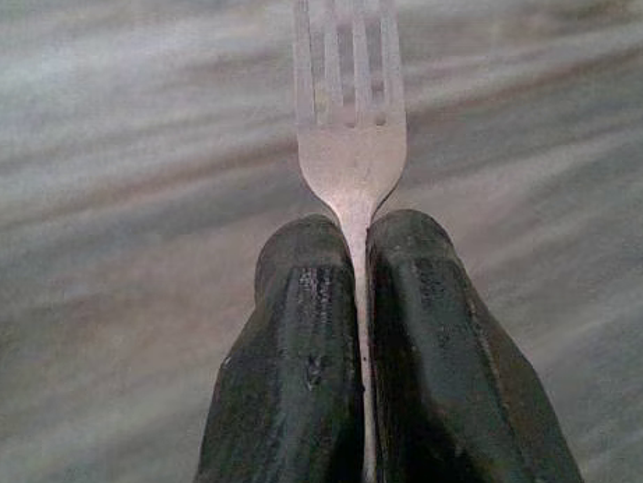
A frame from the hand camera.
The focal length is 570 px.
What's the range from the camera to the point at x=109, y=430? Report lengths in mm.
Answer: Close to 117 mm.
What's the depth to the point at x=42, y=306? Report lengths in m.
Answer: Approximately 0.140 m.
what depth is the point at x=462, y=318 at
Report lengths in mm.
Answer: The camera is 68 mm from the point at x=462, y=318.
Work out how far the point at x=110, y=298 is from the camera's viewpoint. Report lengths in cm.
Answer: That's 14.2 cm.
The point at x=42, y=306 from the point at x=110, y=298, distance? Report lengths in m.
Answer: Around 0.017 m.
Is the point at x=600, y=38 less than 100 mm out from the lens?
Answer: No
